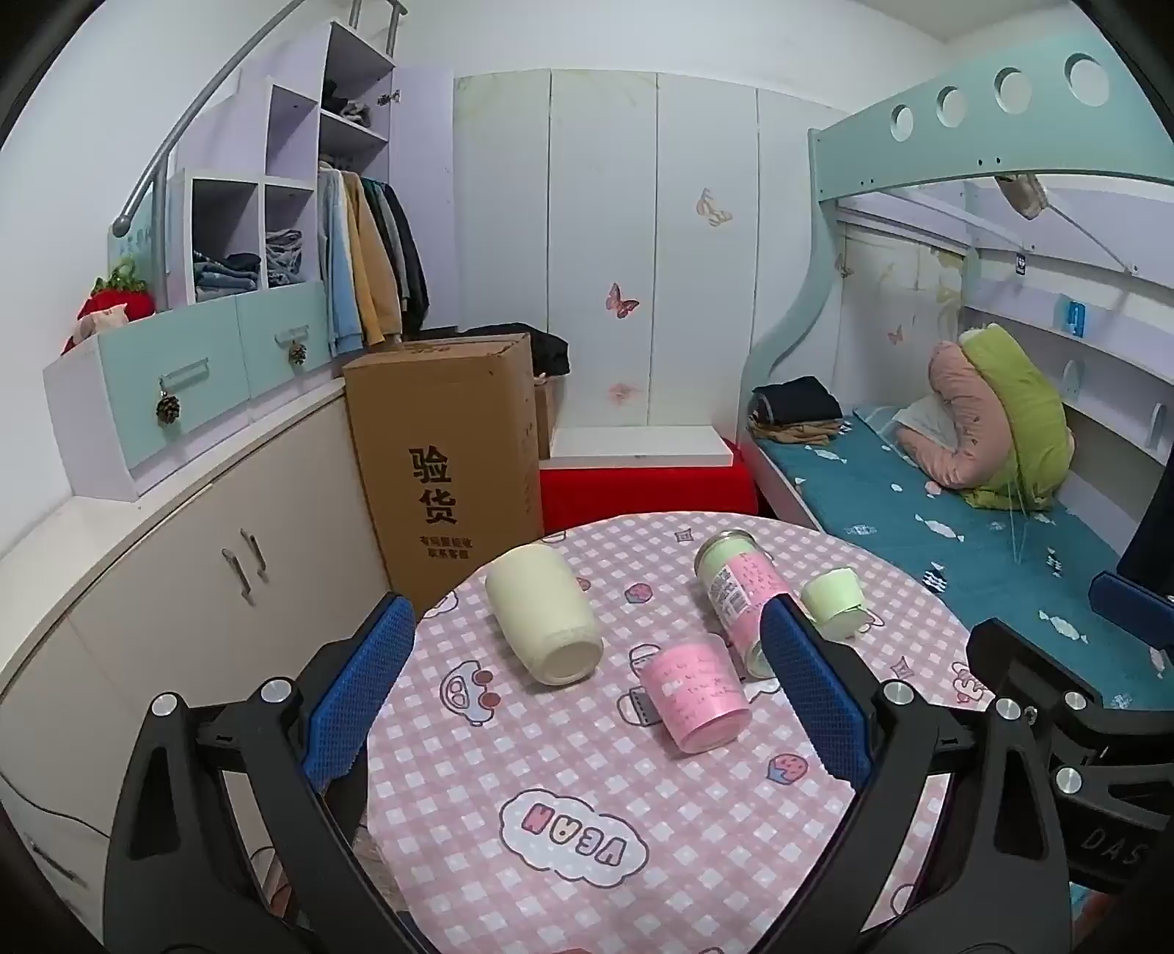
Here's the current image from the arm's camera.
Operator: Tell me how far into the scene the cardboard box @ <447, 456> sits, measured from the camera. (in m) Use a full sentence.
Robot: The camera sees the cardboard box @ <447, 456> at a depth of 1.07 meters.
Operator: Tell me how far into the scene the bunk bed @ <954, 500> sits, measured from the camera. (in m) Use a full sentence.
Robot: The camera sees the bunk bed @ <954, 500> at a depth of 1.09 meters.
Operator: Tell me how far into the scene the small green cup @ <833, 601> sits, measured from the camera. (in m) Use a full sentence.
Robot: The camera sees the small green cup @ <833, 601> at a depth of 0.34 meters.
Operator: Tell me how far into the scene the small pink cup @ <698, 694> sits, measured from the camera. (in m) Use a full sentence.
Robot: The camera sees the small pink cup @ <698, 694> at a depth of 0.26 meters.
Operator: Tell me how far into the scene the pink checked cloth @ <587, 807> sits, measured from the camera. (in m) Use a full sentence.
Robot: The camera sees the pink checked cloth @ <587, 807> at a depth of 0.23 meters.
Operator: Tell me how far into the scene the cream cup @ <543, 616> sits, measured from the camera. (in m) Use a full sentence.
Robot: The camera sees the cream cup @ <543, 616> at a depth of 0.32 meters.
